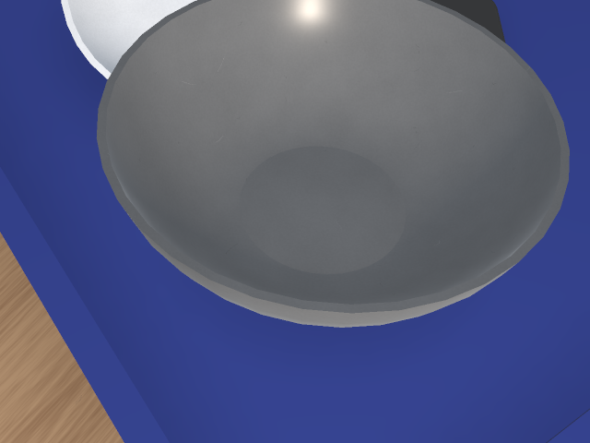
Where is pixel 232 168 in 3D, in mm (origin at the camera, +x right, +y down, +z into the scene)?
(-25, -22, 329)

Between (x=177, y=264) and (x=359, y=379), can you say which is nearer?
(x=177, y=264)

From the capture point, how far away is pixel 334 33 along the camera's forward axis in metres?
0.34

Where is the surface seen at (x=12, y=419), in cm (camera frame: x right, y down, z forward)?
(-10.7, 7.5, 30.6)

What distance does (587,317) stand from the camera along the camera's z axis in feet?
1.07

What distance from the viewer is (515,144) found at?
0.31m

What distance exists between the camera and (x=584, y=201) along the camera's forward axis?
0.35 metres

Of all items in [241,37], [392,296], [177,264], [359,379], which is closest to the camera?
[177,264]

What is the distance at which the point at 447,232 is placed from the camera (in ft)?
1.01

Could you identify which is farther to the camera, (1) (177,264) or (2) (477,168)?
(2) (477,168)

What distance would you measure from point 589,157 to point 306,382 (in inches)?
6.54

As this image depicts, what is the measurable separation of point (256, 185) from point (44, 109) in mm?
116

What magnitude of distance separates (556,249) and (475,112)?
0.230 feet

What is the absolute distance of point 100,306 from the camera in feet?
1.07

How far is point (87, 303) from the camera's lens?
32.6 centimetres

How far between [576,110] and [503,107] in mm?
80

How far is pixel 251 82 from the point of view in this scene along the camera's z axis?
1.117 feet

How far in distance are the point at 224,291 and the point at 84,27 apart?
0.18 metres

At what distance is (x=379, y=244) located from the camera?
310 mm

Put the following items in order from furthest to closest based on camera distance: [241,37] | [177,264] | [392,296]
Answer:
1. [241,37]
2. [392,296]
3. [177,264]

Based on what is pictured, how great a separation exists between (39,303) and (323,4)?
6.71 inches

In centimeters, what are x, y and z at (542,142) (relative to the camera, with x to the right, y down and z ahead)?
(9.0, -2.9, 29.2)

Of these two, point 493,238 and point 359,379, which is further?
point 359,379
